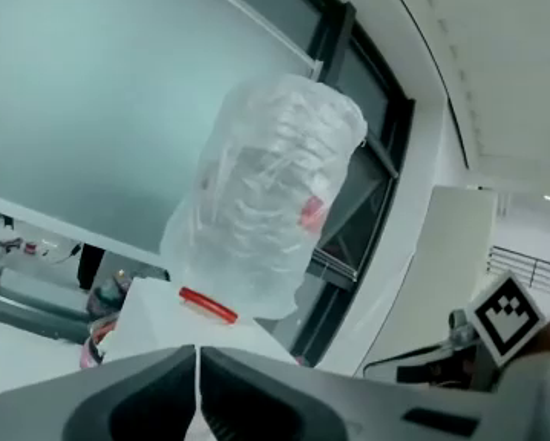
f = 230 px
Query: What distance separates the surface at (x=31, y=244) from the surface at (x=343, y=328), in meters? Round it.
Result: About 2.03 meters.
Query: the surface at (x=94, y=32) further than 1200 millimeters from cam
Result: Nope.
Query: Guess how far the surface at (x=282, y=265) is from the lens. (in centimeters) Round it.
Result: About 38 centimeters.
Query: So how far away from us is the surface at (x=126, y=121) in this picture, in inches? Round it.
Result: About 26 inches.
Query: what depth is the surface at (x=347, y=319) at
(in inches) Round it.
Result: About 61 inches.
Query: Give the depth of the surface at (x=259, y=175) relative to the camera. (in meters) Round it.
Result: About 0.36 meters.
